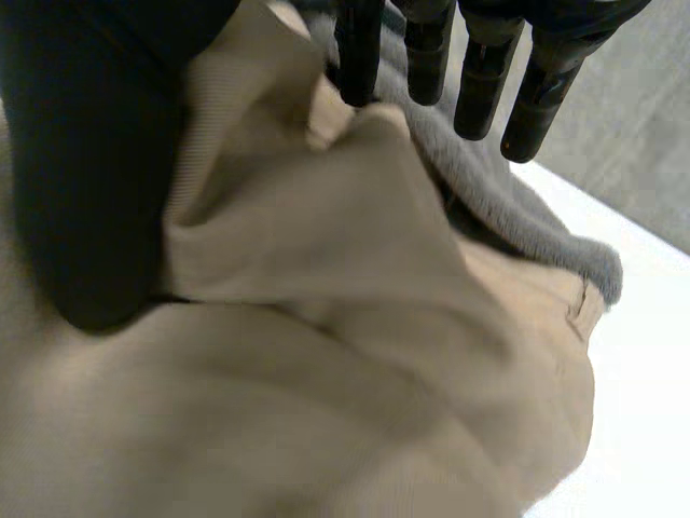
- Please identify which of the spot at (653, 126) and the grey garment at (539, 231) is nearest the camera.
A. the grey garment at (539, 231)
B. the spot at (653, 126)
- A
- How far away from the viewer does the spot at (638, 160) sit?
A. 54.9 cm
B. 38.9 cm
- A
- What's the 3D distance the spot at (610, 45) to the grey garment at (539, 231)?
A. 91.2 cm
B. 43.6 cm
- B
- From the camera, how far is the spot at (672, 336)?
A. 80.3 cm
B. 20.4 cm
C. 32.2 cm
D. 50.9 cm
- C
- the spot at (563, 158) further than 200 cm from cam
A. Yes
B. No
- B
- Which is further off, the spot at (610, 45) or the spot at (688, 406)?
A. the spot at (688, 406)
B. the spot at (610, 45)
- B
